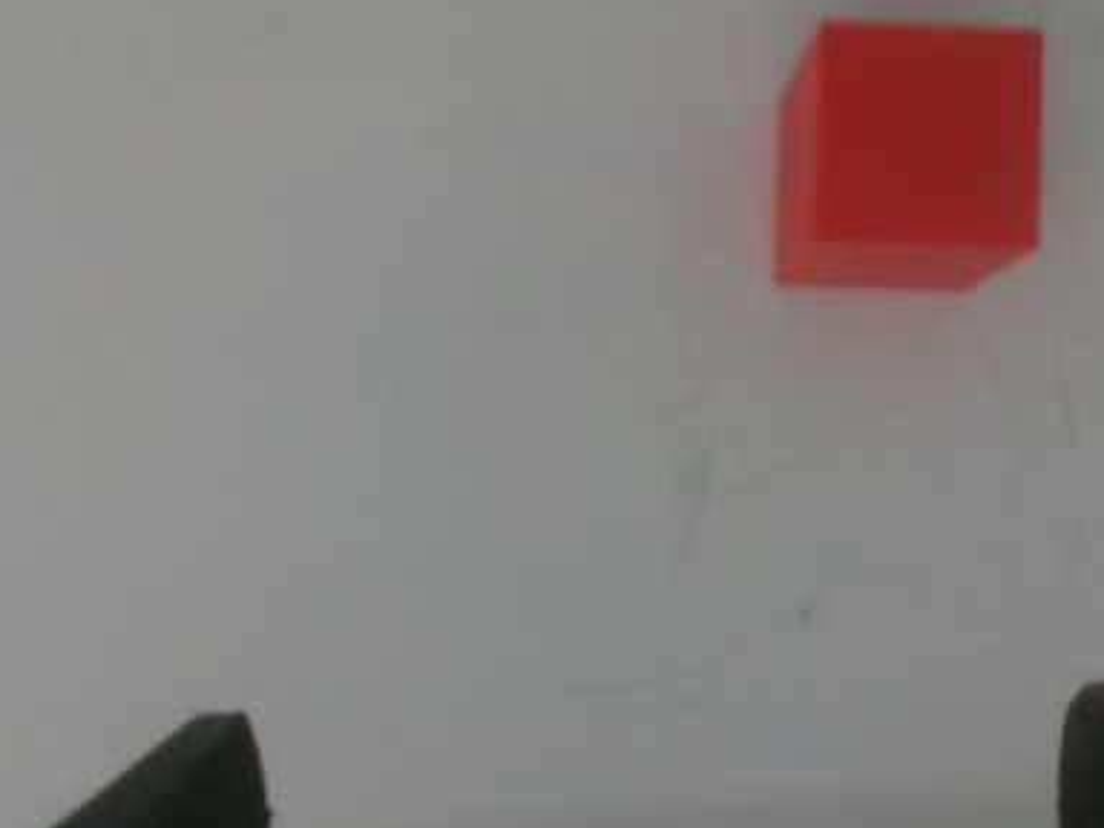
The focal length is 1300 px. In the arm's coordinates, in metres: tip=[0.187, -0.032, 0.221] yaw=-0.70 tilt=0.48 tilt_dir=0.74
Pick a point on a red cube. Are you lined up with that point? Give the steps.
Red cube: pixel (909, 110)
Going straight down, the gripper lands at: (612, 656)
Error right in the image ≈ 0.066 m
Error up in the image ≈ 0.114 m
Image right, in the arm's axes = (cos(yaw), sin(yaw)) = (cos(-0.70), sin(-0.70)) = (0.765, -0.644)
Image up, in the arm's axes = (-sin(yaw), cos(yaw)) = (0.644, 0.765)
Move = error right × image right + error up × image up = 0.066 × (0.765, -0.644) + 0.114 × (0.644, 0.765) = (0.124, 0.045) m
New position = tip + move = (0.187, -0.032) + (0.124, 0.045) = (0.311, 0.013) m
Length of the move = √(0.124² + 0.045²) = 0.132 m
Lined up (within 0.02 m)? 0.132 ≥ 0.02, so no
